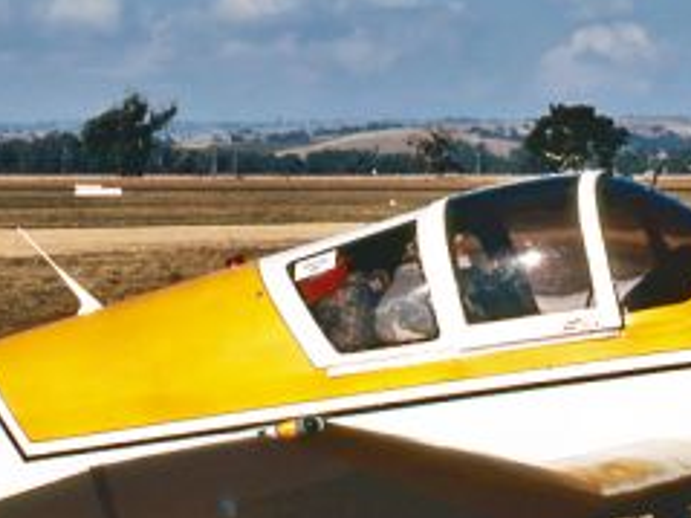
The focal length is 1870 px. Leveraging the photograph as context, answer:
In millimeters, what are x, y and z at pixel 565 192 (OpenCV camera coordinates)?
(889, -269, 7617)

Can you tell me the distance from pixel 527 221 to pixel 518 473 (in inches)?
58.0

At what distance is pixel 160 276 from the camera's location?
108 ft

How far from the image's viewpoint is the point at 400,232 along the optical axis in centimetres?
768

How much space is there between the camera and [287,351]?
7.61m

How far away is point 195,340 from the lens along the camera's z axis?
7.77 meters

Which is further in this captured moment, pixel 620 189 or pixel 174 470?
pixel 620 189

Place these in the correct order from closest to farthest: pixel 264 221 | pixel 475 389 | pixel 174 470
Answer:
pixel 174 470
pixel 475 389
pixel 264 221

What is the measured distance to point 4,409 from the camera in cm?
801

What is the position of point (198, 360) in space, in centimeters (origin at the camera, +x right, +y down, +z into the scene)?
(-61, 42, 771)

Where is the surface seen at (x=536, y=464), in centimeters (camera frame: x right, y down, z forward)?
(74, 80, 732)

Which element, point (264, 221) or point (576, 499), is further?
point (264, 221)

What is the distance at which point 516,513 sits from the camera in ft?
21.8

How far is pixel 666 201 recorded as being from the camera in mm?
7651

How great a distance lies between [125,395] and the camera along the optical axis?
7.76 metres

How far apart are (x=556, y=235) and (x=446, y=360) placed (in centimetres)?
67

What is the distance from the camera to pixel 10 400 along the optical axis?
801cm

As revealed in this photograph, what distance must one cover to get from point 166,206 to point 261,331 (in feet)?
210

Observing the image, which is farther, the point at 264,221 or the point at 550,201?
the point at 264,221

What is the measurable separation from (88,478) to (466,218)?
2.08 m

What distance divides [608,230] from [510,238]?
0.39 m

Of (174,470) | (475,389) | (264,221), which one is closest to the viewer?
(174,470)

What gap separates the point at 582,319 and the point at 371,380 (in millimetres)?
872
